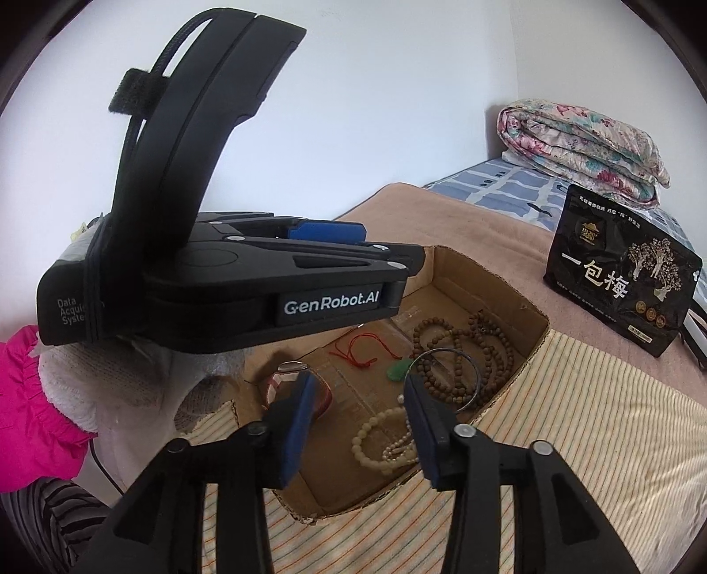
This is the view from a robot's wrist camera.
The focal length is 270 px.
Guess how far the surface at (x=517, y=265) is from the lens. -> 36.2 cm
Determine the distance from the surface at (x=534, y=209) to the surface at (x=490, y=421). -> 54.4 cm
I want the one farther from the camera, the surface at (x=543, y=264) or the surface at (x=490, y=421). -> the surface at (x=543, y=264)
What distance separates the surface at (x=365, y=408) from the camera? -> 23.1 cm
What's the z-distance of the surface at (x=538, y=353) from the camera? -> 24.7 cm
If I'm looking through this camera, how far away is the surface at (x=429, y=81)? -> 51.5 cm
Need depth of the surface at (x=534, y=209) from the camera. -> 51.3 cm
